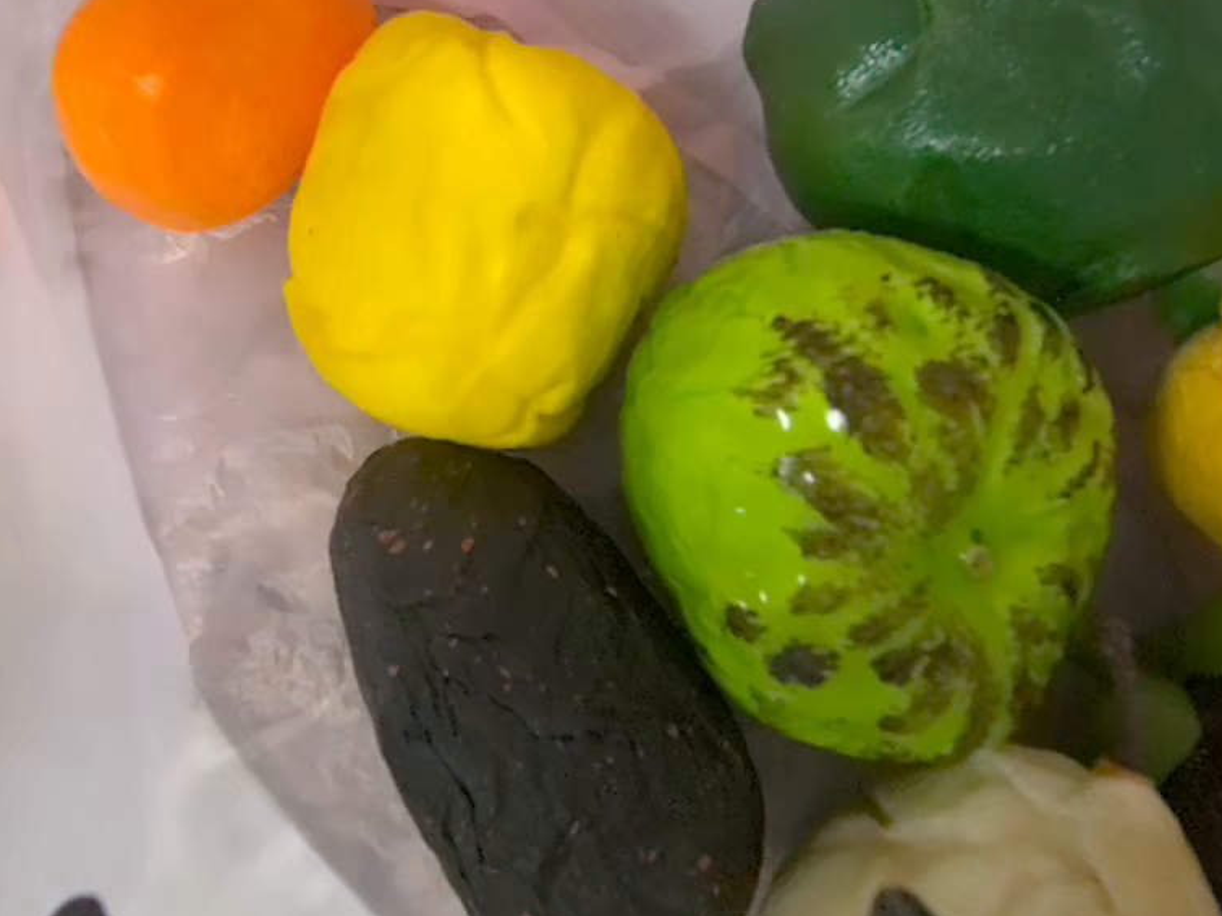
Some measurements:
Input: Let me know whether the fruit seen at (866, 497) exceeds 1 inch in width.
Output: yes
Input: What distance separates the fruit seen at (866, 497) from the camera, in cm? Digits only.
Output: 13.9
